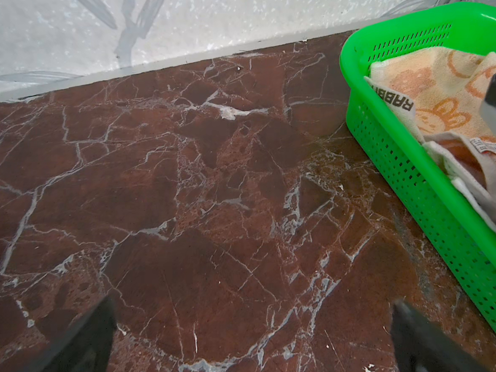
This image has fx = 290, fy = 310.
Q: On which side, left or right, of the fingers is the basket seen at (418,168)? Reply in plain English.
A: The basket seen at (418,168)? right.
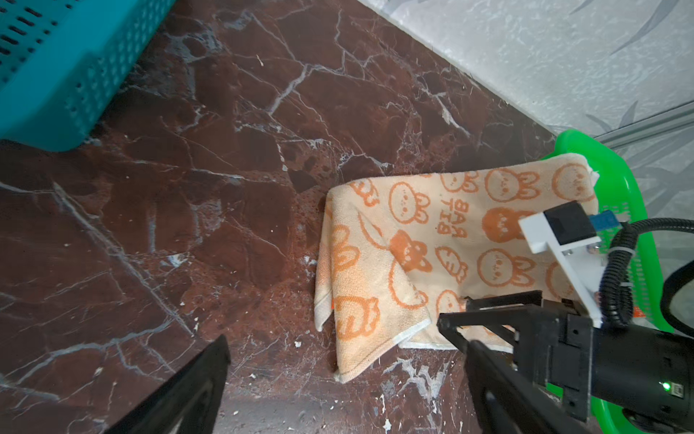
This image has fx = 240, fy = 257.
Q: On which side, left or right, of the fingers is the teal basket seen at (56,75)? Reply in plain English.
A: The teal basket seen at (56,75)? left.
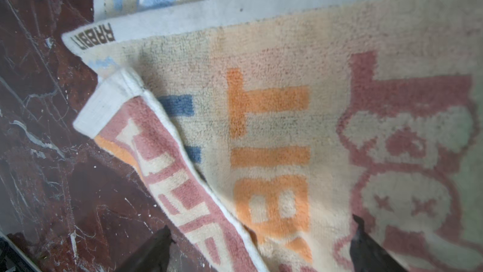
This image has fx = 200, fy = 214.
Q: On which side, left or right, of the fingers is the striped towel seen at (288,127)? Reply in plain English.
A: The striped towel seen at (288,127)? right.
